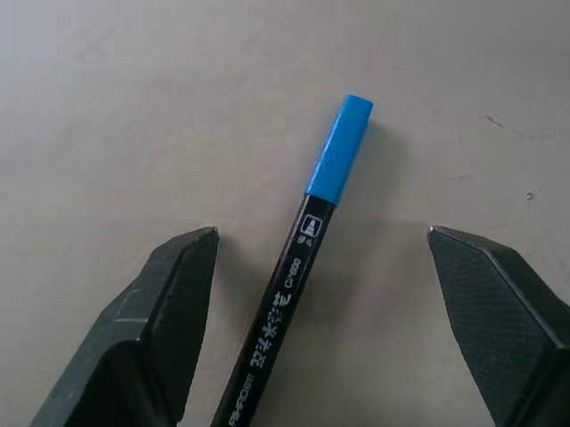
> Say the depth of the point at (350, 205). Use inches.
From where the picture was taken, the point at (350, 205) is about 4.1 in away.
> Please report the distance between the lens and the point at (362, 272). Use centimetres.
Looking through the camera, the point at (362, 272) is about 10.1 cm away.
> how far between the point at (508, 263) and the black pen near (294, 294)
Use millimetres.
In the real scene, the point at (508, 263) and the black pen near (294, 294) are separated by 49 mm, point to point.
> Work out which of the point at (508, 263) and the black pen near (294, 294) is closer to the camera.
Weighing the point at (508, 263) against the black pen near (294, 294) for camera distance, the nearer is the point at (508, 263).
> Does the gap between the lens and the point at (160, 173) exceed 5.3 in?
Nope.
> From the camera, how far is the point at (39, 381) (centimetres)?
Along the camera's viewing axis, the point at (39, 381) is 9.0 cm out.
